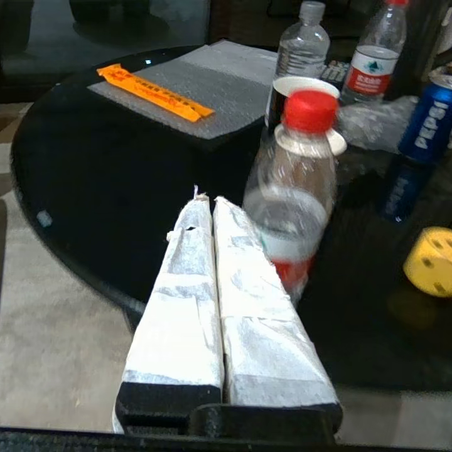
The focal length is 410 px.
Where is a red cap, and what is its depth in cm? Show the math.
Location: (312, 105)
Opposite edges: (284, 106), (335, 115)
Size in the image = sqrt((335 - 284)**2 + (115 - 106)**2) = 52 px
True size ~ 3.2 cm
Distance from the camera = focal length * true size / size in the image = 410 * 3.2 / 52 = 25.2 cm
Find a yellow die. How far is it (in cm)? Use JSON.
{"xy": [443, 261], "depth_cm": 39.2}
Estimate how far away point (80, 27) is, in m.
1.583
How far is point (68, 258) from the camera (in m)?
0.443
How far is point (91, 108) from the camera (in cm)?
72.1
